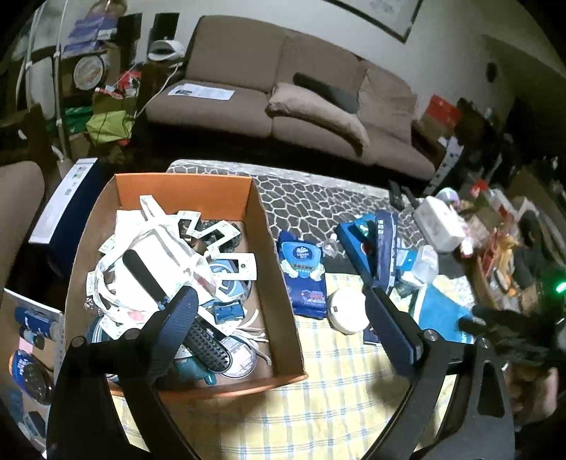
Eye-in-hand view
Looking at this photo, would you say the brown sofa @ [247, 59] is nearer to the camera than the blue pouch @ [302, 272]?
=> No.
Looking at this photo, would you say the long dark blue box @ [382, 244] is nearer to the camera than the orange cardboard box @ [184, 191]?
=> No.
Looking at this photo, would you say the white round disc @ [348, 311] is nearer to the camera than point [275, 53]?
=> Yes.
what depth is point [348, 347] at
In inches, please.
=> 11.4
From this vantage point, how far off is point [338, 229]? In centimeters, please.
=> 45.5
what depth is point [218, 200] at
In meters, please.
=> 0.353
